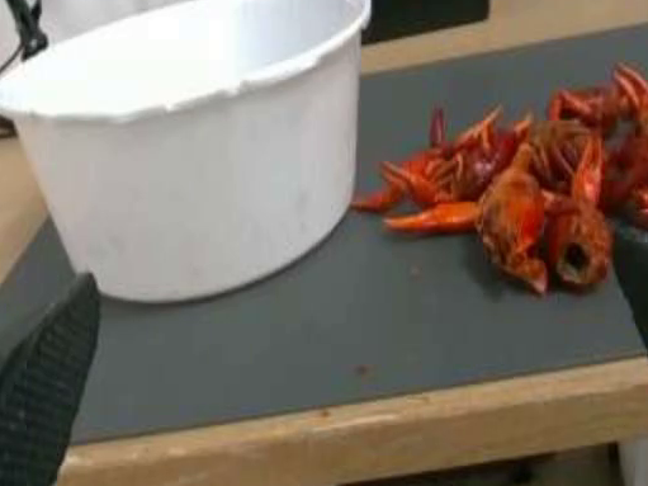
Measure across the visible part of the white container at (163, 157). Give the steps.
Physical size ≈ 17.8 cm
Edge pixels: (43, 192), (356, 102)
Apparent size = √((356 − 43)² + (192 − 102)²) = 326 px
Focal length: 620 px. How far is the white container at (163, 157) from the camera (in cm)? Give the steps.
Depth = focal length × physical size / apparent size = 620 × 17.8 / 326 = 33.9 cm
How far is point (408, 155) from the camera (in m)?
0.438
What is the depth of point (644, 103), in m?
0.367
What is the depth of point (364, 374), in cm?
27.5
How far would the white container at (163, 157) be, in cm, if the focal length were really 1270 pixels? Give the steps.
Depth = focal length × physical size / apparent size = 1270 × 17.8 / 326 = 69.3 cm
